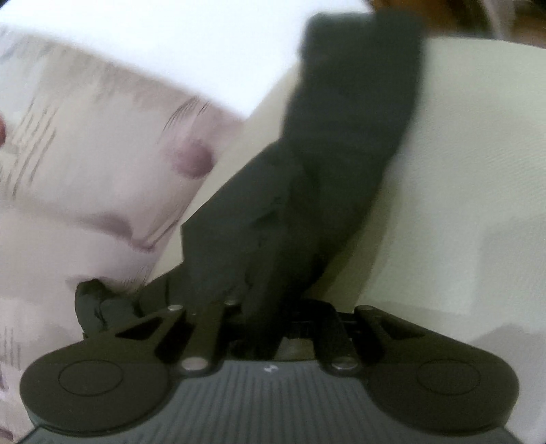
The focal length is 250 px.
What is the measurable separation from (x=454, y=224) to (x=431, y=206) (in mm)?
18

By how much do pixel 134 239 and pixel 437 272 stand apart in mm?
397

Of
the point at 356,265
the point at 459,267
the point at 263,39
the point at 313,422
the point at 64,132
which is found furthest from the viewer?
the point at 263,39

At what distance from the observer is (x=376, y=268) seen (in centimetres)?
12.9

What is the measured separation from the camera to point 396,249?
0.409 ft

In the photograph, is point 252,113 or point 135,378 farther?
point 252,113

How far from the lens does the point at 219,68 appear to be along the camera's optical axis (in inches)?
13.65

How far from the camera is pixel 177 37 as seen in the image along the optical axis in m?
0.293

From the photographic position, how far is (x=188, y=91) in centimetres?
33.3

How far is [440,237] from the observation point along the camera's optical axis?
108 millimetres

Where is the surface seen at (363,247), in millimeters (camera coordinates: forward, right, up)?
(141, 55, -8)

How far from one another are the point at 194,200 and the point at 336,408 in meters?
0.366

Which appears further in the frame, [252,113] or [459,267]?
[252,113]

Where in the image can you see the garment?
(306, 191)

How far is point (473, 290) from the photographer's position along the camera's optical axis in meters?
0.086

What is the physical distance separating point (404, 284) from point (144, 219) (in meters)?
0.353

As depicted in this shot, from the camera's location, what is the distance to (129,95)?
28.5cm

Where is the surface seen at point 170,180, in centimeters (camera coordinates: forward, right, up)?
(35.7, -14.8, 7.9)
